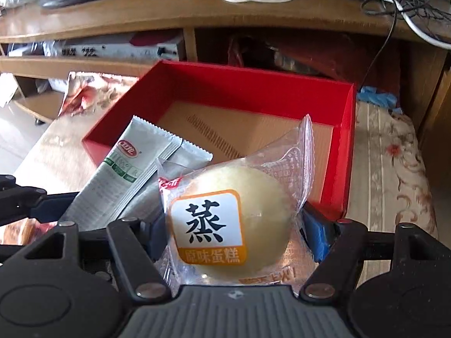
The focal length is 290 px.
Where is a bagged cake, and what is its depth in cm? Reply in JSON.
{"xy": [228, 218], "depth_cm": 10.2}
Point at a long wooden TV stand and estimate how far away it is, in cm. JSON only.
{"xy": [271, 14], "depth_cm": 35.8}
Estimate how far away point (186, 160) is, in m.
0.201
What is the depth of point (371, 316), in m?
0.044
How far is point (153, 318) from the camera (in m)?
0.046
